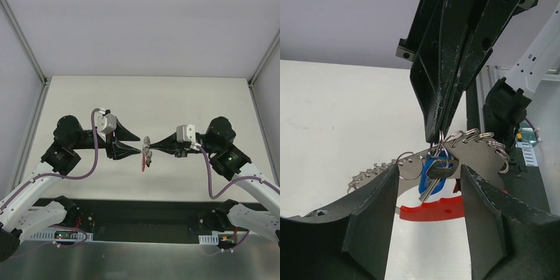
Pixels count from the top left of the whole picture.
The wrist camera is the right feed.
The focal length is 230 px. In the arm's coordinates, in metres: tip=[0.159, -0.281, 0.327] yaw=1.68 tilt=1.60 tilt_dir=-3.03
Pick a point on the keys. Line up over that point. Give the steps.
Keys: at (439, 170)
Spot straight below the gripper: (421, 274)
Offset right in the image ≈ 0.009 m
Offset up in the image ≈ 0.016 m
Image right, in the arm's axes = (cos(yaw), sin(yaw)) = (cos(1.68), sin(1.68)) = (-0.109, 0.994)
Image up, in the arm's axes = (-sin(yaw), cos(yaw)) = (-0.994, -0.109)
Move = offset right · image right + offset up · image up = 0.009 · (-0.109, 0.994) + 0.016 · (-0.994, -0.109) = (-0.017, 0.007) m
Goal = tip + move = (0.159, -0.281) + (-0.017, 0.007) = (0.142, -0.274) m
Length of the move = √((-0.017)² + 0.007²) = 0.018 m
Already lined up (within 0.02 m)? 0.018 < 0.02, so yes
